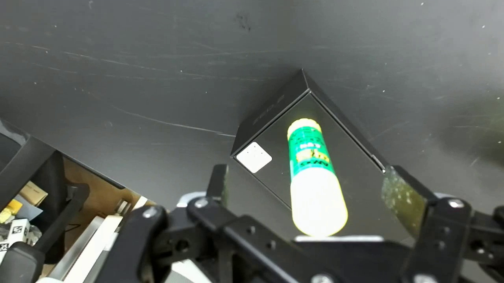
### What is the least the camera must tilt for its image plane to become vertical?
63°

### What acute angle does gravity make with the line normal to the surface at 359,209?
0°

